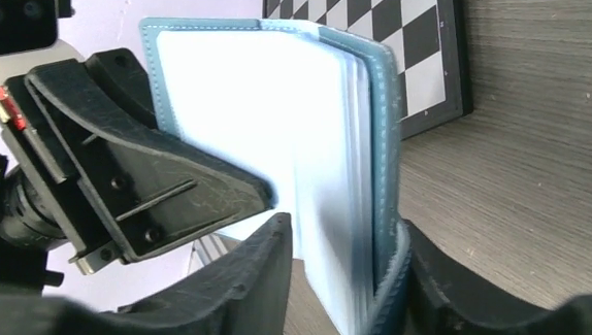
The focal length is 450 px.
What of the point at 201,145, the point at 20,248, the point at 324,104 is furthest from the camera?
the point at 20,248

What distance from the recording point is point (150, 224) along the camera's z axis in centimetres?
22.5

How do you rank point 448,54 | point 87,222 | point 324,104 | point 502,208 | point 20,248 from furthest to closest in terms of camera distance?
point 20,248 → point 448,54 → point 502,208 → point 87,222 → point 324,104

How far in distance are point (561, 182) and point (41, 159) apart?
10.16 inches

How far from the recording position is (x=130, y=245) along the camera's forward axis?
218mm

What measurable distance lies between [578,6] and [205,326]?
0.837 ft

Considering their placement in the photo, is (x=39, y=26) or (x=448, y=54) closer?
(x=39, y=26)

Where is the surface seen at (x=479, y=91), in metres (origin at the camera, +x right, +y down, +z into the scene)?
(0.120, -0.050, 0.280)

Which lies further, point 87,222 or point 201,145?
point 87,222

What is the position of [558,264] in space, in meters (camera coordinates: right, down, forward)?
(0.137, 0.051, 0.217)

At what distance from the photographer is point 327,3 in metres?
0.435

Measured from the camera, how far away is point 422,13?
1.011 feet

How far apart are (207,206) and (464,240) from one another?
0.166 metres

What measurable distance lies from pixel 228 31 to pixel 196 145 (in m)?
0.058

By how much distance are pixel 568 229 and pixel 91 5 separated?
63.6cm

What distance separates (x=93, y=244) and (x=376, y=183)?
0.163 metres

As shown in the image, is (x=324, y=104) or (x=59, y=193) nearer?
(x=324, y=104)

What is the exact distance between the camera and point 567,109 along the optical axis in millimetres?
223

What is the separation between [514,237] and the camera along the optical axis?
244 mm

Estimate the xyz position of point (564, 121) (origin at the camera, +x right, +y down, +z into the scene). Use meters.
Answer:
(0.144, -0.025, 0.224)

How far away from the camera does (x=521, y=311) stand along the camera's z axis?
67 millimetres

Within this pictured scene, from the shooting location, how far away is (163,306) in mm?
74

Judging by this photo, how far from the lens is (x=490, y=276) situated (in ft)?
0.836
